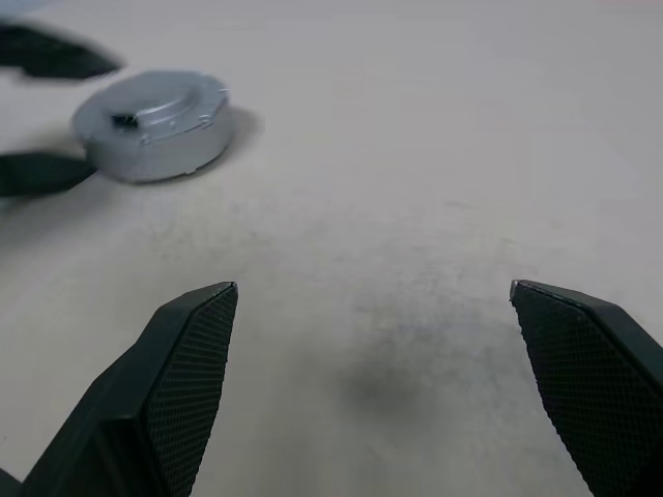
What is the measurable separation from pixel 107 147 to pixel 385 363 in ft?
0.61

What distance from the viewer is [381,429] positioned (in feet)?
0.44

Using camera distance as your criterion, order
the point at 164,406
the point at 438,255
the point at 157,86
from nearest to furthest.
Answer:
the point at 164,406, the point at 438,255, the point at 157,86

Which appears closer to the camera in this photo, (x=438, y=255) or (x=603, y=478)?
(x=603, y=478)

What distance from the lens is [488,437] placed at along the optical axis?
13.0 cm

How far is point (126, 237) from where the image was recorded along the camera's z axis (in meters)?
0.21

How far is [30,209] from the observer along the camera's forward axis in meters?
0.23

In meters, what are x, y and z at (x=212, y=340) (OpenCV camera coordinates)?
(-0.023, 0.019, 0.084)

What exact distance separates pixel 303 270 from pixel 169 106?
0.406 feet

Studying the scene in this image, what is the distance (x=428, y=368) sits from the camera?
0.490 ft

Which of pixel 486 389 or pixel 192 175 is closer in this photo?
pixel 486 389

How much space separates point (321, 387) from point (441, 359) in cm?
4.6

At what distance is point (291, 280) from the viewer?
0.18 metres

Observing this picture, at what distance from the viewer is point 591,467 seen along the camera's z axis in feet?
0.23

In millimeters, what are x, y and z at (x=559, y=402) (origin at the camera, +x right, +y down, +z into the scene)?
(47, 31, 80)

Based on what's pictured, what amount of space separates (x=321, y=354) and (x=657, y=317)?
0.13m

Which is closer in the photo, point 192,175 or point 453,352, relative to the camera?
point 453,352

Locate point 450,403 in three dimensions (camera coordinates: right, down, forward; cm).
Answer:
(4.2, 5.3, 13.9)

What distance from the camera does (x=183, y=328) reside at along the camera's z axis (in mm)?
72

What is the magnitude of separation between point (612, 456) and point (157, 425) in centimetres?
7.3

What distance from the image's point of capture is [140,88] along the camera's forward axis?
238 millimetres

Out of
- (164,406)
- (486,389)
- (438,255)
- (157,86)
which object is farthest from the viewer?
(157,86)

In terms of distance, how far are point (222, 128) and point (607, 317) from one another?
0.718 ft
